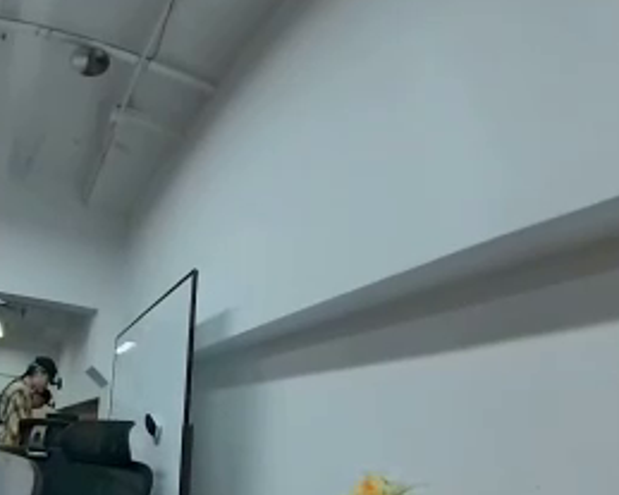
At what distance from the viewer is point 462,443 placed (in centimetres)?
72.4

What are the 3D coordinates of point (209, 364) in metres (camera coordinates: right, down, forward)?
(-0.452, 0.527, 1.560)

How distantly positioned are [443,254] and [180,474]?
0.920 m

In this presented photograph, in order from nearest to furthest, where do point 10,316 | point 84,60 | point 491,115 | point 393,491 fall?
point 393,491, point 491,115, point 84,60, point 10,316

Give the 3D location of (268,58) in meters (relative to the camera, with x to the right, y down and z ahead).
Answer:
(-0.145, -0.863, 1.683)

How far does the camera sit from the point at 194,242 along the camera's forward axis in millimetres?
1736

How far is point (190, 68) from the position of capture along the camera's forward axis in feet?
6.389

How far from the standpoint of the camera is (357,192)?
1.034 m

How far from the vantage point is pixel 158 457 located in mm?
1003

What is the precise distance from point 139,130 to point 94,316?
1507 mm

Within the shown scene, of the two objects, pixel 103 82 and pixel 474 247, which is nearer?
pixel 474 247

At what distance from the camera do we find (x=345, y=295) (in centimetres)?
95.7

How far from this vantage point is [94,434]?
0.956 metres

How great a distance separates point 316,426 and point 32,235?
2683 millimetres

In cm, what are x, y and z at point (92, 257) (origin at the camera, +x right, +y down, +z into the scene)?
(-177.4, -1.5, 269.9)

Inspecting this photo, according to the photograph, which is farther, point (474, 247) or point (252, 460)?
point (252, 460)

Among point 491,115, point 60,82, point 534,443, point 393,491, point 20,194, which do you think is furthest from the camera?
point 20,194

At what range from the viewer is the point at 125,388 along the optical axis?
1.526m

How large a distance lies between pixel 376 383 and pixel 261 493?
58.2 centimetres

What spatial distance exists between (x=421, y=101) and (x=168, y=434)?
121.9cm

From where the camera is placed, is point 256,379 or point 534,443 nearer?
point 534,443

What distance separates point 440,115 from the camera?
89.5 centimetres

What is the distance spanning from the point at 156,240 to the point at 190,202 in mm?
465
